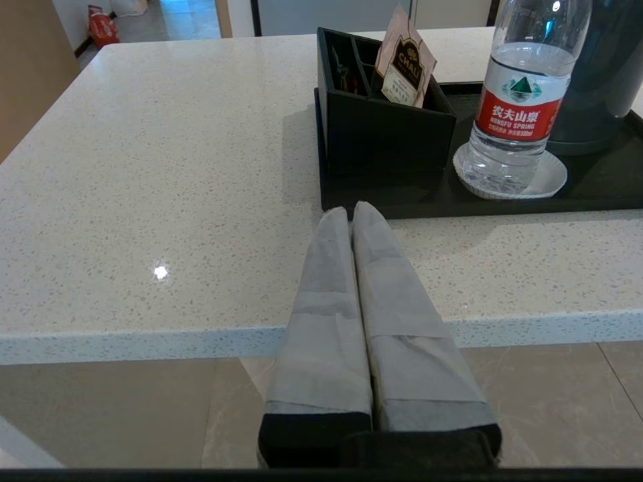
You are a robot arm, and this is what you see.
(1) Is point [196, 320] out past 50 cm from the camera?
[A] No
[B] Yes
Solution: [A] No
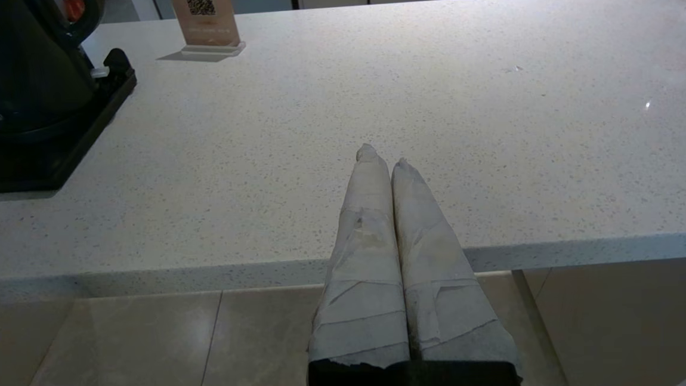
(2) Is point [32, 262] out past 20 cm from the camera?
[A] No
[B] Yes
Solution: [B] Yes
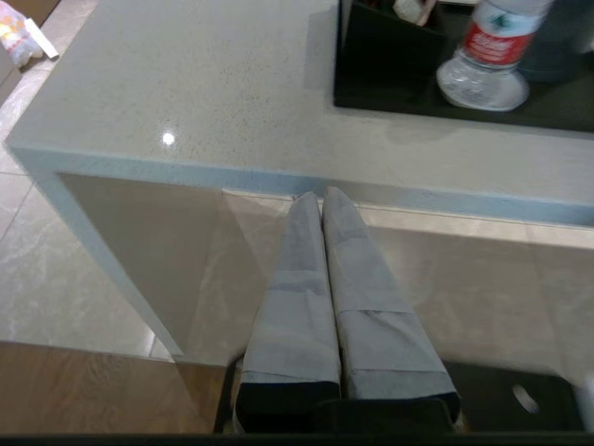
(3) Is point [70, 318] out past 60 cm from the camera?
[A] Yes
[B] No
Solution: [A] Yes
